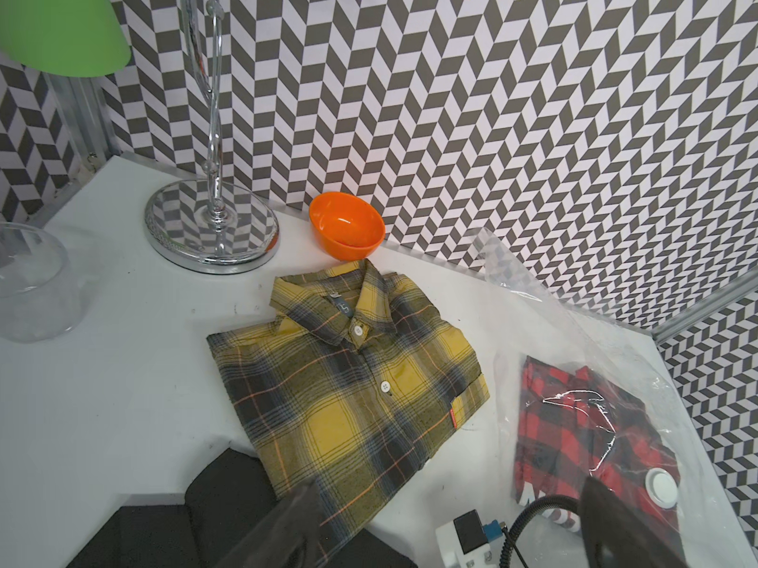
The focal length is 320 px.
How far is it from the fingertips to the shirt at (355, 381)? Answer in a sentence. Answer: Distance is 28.5 centimetres.
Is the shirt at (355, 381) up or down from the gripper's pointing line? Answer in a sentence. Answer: Go down.
